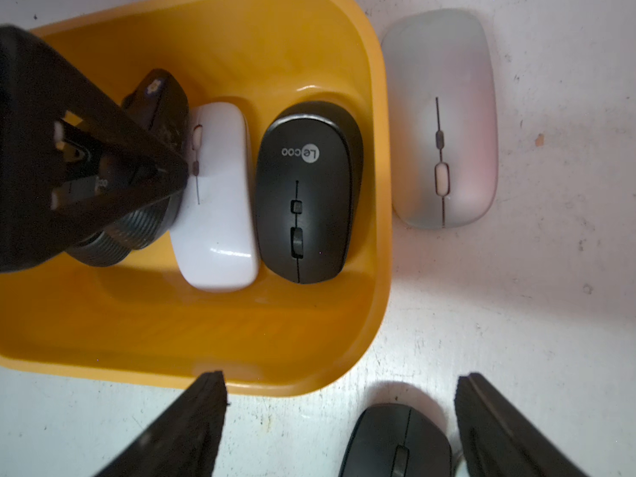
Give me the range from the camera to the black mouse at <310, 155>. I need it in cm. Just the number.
15.3
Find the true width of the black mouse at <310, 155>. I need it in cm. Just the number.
5.7
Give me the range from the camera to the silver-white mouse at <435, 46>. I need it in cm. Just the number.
15.6
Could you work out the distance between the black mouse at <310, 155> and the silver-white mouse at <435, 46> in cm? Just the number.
8.8
